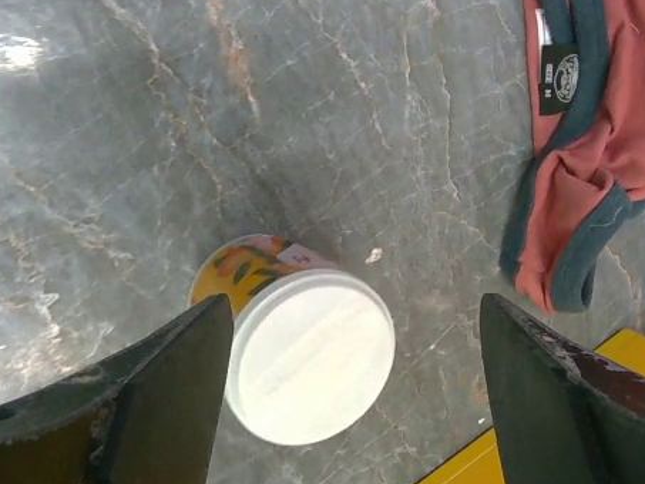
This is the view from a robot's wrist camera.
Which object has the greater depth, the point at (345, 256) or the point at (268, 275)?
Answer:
point at (345, 256)
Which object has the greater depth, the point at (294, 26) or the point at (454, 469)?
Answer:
point at (454, 469)
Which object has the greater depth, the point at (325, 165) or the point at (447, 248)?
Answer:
point at (447, 248)
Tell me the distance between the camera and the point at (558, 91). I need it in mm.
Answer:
299
